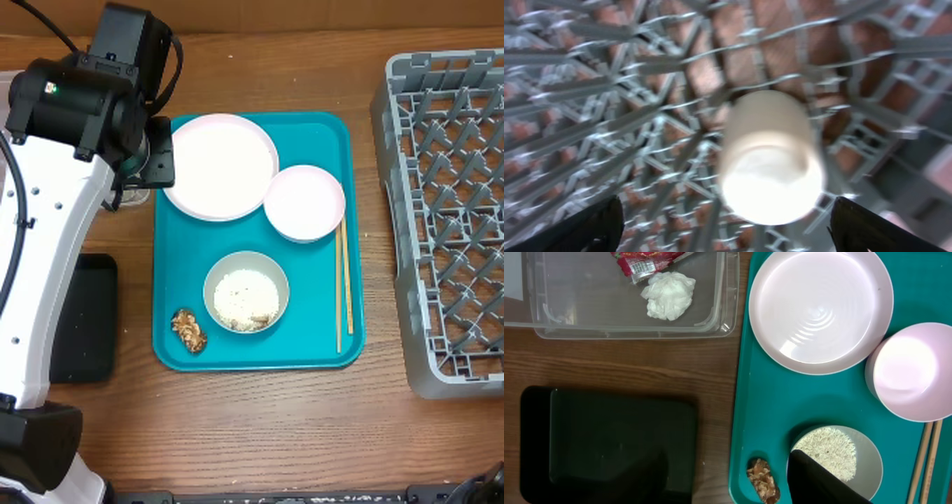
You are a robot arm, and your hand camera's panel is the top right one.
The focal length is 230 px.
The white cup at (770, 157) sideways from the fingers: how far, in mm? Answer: right 27 mm
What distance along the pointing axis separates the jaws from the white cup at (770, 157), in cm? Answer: 4.6 cm
